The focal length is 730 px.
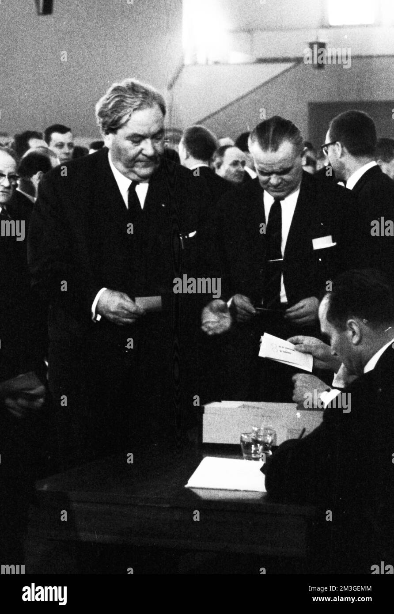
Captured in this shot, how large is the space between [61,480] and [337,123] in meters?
2.05

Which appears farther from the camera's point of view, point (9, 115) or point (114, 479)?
point (9, 115)

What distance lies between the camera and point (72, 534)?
1.52 metres

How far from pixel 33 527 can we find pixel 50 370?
1.09 m

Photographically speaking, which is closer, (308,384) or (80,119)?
(308,384)

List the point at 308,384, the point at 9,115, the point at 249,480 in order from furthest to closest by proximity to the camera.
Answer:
1. the point at 9,115
2. the point at 308,384
3. the point at 249,480

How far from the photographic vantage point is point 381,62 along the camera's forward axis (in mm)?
6047

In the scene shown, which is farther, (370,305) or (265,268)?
(265,268)

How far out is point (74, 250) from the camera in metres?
2.50

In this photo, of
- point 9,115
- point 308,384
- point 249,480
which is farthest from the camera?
point 9,115

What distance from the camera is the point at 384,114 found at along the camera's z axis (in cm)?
637

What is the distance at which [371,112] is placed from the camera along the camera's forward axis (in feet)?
16.5

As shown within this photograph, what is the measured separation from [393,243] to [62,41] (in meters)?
1.61

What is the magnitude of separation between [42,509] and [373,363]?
83 cm

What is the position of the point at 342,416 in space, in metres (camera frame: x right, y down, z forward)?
(0.32, 0.24, 1.58)

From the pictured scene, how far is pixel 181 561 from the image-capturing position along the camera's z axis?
238 centimetres

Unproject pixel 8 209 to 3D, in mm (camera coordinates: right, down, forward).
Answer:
(-748, -386, 2893)

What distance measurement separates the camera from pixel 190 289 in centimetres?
264

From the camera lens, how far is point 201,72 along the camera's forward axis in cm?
477

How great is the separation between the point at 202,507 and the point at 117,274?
47.9 inches

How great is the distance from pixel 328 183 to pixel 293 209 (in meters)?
0.18

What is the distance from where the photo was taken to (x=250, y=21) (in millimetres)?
4035

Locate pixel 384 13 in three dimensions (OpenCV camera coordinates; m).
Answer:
(0.73, -1.14, 2.84)
